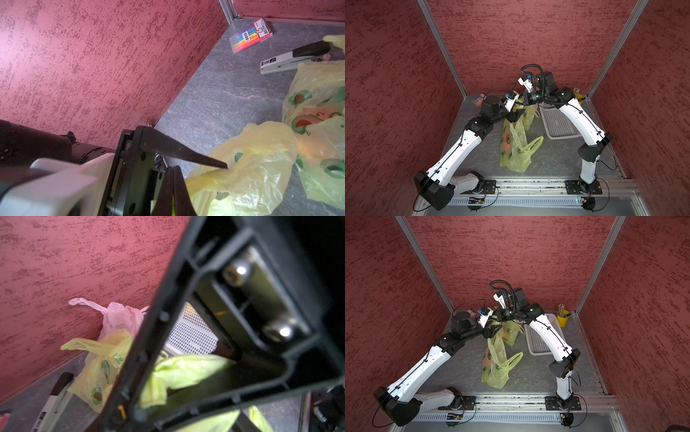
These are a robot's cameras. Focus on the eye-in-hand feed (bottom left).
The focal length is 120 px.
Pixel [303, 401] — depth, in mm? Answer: 404
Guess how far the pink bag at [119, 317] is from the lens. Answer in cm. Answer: 41.6
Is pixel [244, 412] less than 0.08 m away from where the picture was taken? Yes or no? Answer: No
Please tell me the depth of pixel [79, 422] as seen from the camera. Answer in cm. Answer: 35.3
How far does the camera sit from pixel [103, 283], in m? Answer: 0.460
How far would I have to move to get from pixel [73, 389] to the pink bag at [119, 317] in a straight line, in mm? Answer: 225
